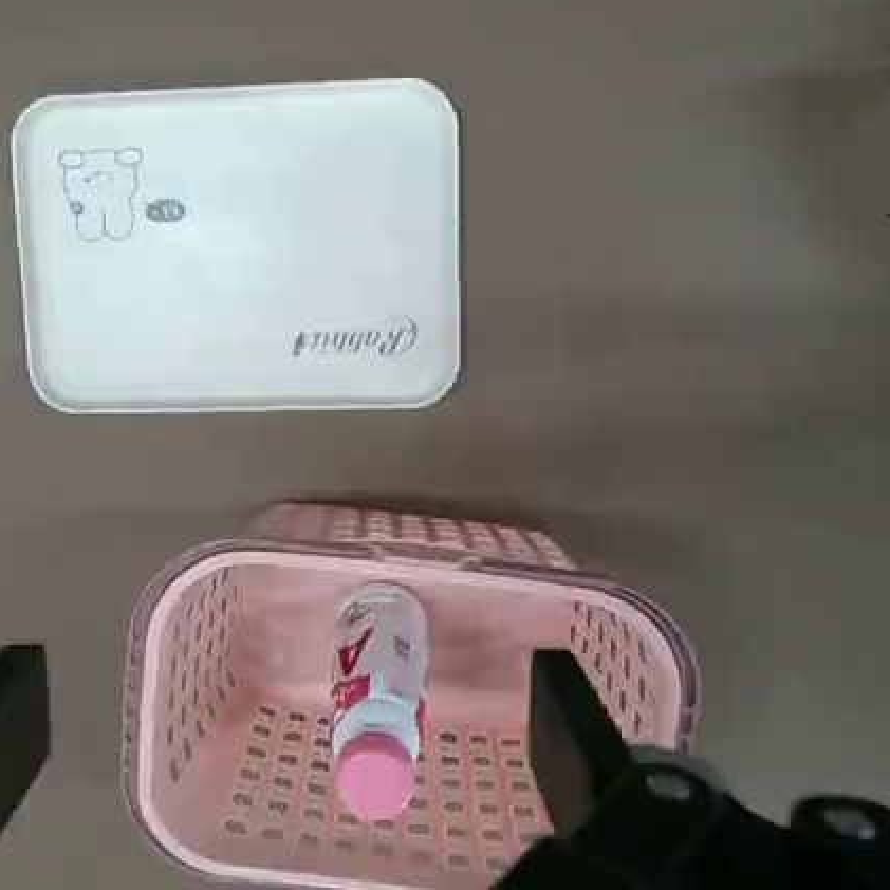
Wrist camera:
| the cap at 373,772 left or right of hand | Right. |
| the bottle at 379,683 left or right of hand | Right. |
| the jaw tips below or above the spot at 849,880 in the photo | Above. |
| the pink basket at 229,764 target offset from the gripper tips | Left 6.9 cm; down 24.1 cm; forward 35.5 cm. |
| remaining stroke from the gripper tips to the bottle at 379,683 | 27.8 cm. |
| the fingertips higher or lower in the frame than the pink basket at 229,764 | Higher. |
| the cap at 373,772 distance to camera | 40.3 cm. |
